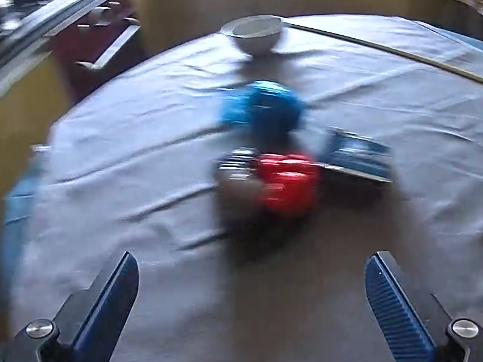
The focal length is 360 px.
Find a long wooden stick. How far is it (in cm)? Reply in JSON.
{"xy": [416, 58], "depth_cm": 56.1}
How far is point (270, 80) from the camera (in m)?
0.575
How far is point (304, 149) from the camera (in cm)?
42.0
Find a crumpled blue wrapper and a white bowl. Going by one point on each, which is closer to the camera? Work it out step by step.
Crumpled blue wrapper: at (264, 109), depth ~ 40.8 cm
White bowl: at (254, 33), depth ~ 67.0 cm
Compare the depths: 40.8 < 67.0
Answer: crumpled blue wrapper
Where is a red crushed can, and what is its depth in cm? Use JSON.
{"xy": [287, 181], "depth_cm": 31.4}
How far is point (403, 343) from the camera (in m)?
0.080
